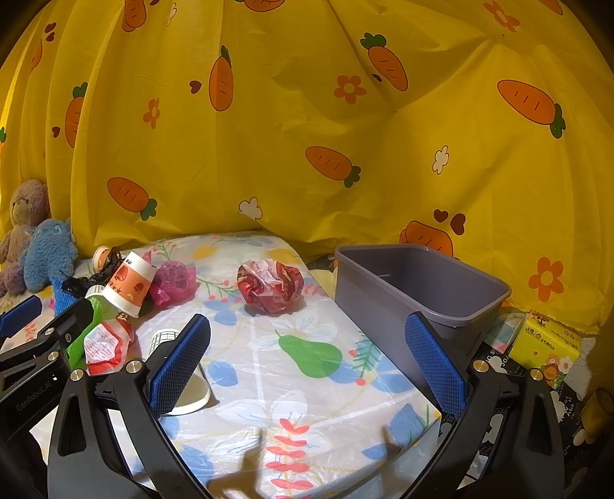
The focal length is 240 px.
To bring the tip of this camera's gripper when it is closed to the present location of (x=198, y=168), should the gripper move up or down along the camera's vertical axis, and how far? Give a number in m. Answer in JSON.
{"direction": "up", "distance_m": 0.223}

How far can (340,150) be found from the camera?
23.78 inches

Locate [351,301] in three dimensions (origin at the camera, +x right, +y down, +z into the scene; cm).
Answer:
(6.6, 7.0, 32.8)

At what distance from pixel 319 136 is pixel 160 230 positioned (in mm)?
500

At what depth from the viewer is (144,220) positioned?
545 mm

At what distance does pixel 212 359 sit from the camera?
0.25 m

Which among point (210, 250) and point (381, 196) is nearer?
point (210, 250)

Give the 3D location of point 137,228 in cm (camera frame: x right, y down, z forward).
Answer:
(-47.2, -6.5, 54.3)

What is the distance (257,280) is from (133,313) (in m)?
0.20

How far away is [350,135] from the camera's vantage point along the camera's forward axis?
0.59 meters

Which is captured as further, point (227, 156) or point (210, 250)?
point (210, 250)

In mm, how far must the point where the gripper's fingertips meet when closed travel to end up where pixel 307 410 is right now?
135

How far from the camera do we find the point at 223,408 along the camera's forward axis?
0.19 meters

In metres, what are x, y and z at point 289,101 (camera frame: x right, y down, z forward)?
(-0.040, -0.399, 0.541)

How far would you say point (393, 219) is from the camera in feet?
2.11

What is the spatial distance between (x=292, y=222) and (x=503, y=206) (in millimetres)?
518

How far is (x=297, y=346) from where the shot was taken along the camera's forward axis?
0.28 m

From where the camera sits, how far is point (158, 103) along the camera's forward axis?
41.3 cm

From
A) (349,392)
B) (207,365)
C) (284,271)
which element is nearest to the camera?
(349,392)

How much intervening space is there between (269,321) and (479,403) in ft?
0.99

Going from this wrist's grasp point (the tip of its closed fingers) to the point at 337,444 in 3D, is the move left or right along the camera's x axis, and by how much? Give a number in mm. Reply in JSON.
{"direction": "right", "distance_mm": 27}

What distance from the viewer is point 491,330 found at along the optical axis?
0.33m

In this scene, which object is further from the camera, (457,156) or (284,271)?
(457,156)

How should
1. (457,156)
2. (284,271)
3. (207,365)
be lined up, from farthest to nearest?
(457,156) > (284,271) > (207,365)

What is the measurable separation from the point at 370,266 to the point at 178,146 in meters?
0.49

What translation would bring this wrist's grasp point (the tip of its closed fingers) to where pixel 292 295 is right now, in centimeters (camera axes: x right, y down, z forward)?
(-1.9, 2.6, 20.5)

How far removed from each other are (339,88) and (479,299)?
58.1 cm
